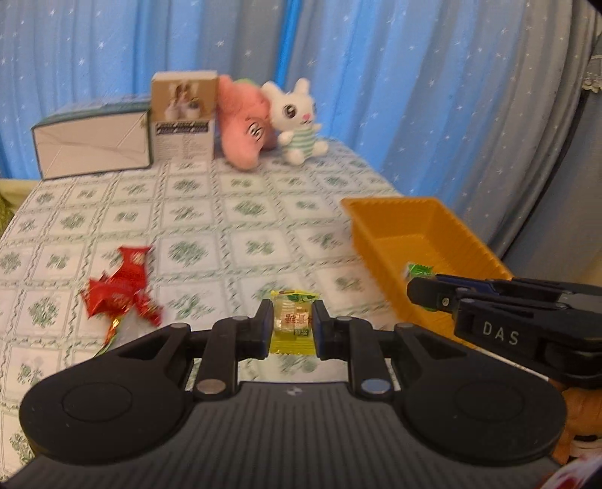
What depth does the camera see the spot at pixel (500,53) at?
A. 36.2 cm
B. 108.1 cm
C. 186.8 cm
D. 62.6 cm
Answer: D
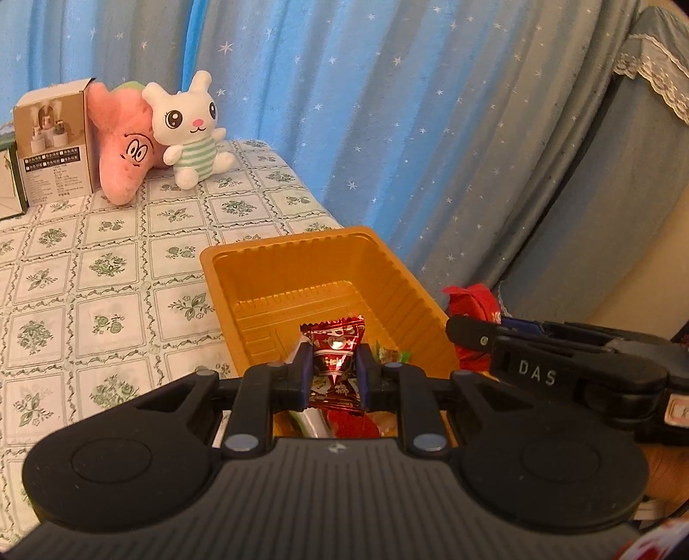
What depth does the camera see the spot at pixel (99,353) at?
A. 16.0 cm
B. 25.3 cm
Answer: B
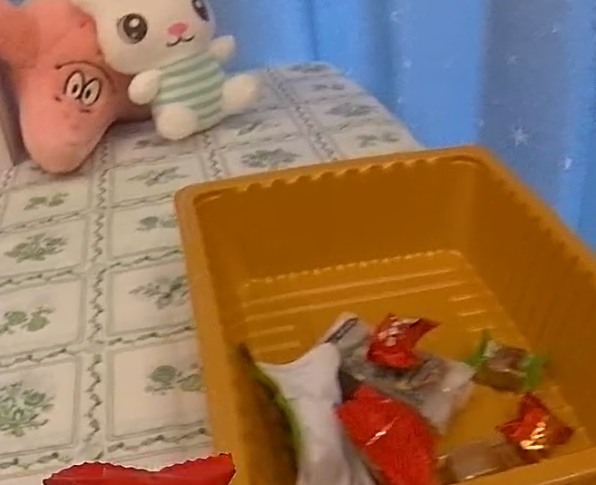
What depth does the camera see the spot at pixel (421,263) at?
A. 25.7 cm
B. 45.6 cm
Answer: B
